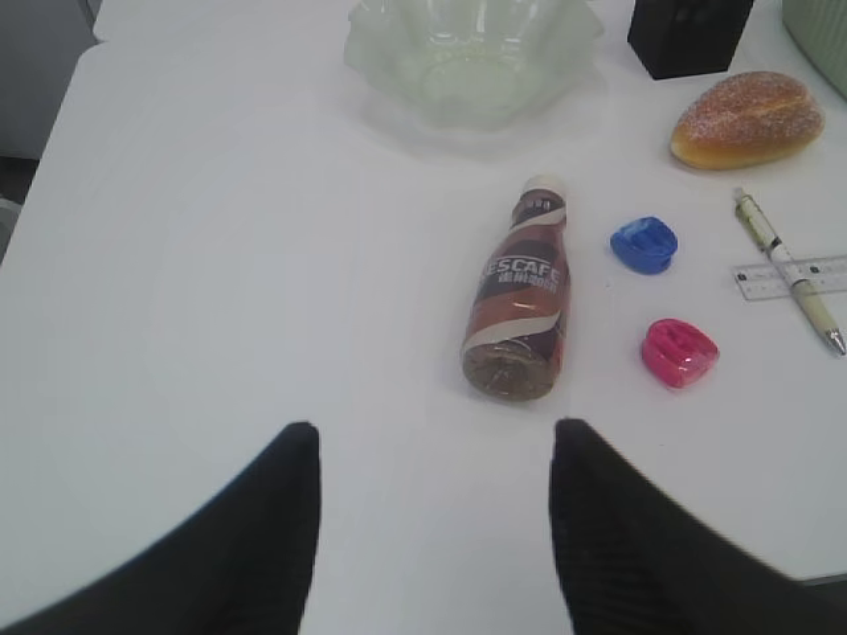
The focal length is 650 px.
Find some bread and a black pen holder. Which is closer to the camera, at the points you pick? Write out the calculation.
Bread: at (757, 118), depth ≈ 47.3 cm
Black pen holder: at (680, 39), depth ≈ 56.3 cm
Comparison: 47.3 < 56.3
Closer: bread
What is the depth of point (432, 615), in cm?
32.5
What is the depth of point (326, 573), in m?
0.338
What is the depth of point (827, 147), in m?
0.529
